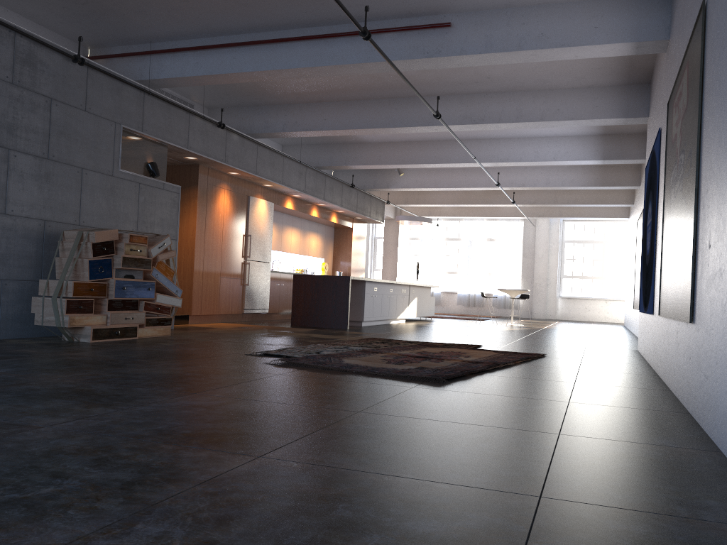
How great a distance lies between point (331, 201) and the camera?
578 inches

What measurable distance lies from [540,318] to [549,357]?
53.1 feet

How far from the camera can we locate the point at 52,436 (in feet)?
8.87

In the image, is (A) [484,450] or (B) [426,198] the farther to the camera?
(B) [426,198]

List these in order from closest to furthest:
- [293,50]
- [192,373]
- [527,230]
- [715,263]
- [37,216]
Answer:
[715,263] < [192,373] < [37,216] < [293,50] < [527,230]

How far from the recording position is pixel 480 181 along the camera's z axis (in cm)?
1593

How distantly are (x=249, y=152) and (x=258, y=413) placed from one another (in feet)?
28.1

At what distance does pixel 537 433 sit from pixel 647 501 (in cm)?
105

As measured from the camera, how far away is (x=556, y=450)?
9.42 ft

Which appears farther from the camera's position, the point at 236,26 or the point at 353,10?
the point at 236,26

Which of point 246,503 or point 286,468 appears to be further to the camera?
point 286,468

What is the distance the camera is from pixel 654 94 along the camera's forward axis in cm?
830

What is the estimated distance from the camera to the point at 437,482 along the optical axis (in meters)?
2.30

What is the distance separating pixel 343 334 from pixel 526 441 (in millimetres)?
7021

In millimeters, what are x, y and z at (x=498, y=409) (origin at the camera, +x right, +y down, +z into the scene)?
(661, 757, 3850)

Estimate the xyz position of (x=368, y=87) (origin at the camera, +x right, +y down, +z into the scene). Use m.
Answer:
(-0.36, -3.19, 10.09)

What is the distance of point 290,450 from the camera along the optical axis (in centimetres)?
265

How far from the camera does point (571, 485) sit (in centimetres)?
234

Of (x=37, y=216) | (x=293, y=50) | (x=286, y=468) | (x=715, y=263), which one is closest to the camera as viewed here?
(x=286, y=468)

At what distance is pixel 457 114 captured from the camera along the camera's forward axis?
402 inches

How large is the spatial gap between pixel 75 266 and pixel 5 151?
54.2 inches

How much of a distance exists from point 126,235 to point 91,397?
415cm

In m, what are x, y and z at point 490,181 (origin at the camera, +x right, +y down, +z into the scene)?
(2.54, -2.65, 15.85)
